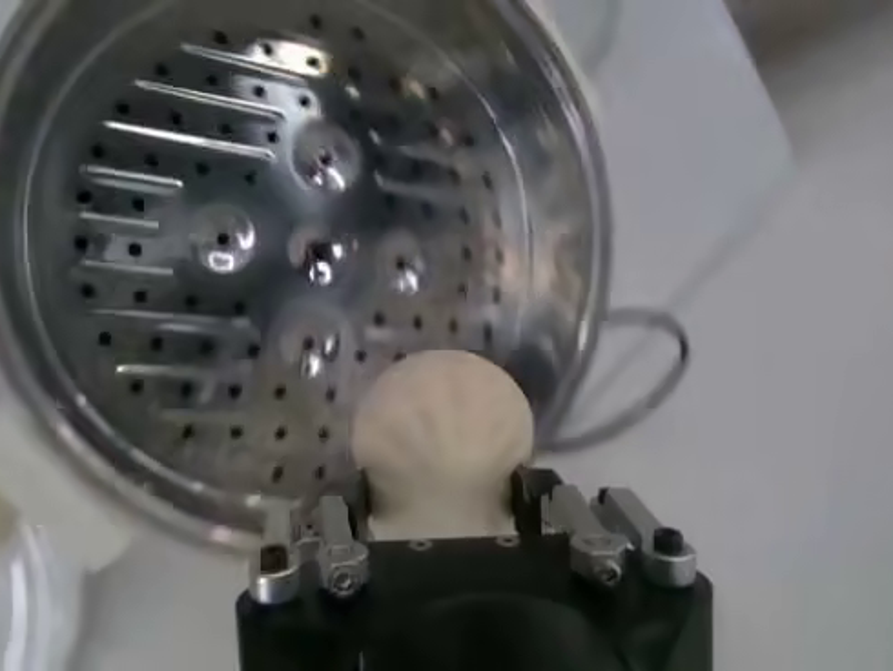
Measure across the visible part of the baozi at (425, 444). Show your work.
Actual size ≈ 7.1 cm
Endpoints: (352, 444), (533, 444)
Apparent size = 533 − 352 = 181 px
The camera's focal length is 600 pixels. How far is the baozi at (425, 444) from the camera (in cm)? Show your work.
Distance from the camera = focal length × actual size / apparent size = 600 × 7.1 / 181 = 23.5 cm
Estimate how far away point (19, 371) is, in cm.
24.4
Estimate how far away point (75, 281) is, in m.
0.295
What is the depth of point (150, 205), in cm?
30.7
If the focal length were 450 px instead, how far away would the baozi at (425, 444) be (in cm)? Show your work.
Distance from the camera = focal length × actual size / apparent size = 450 × 7.1 / 181 = 17.7 cm
